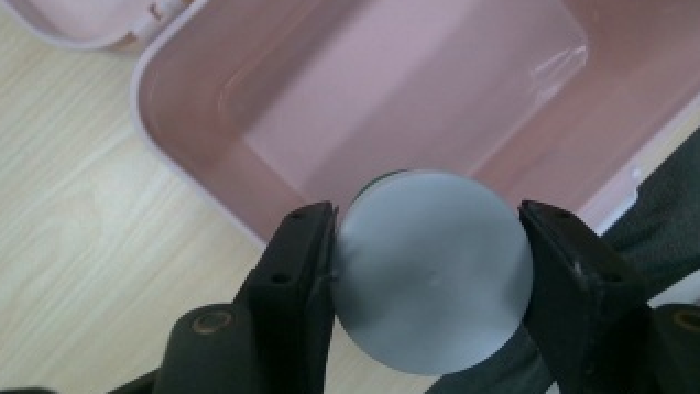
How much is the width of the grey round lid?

0.039m

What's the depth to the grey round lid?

0.093m

